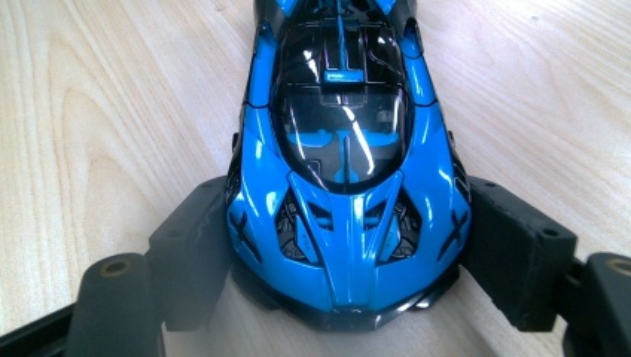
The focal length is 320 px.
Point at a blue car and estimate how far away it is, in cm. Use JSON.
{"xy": [348, 197], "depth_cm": 8.5}
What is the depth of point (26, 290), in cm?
9.9
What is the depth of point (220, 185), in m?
0.082
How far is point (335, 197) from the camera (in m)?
0.085
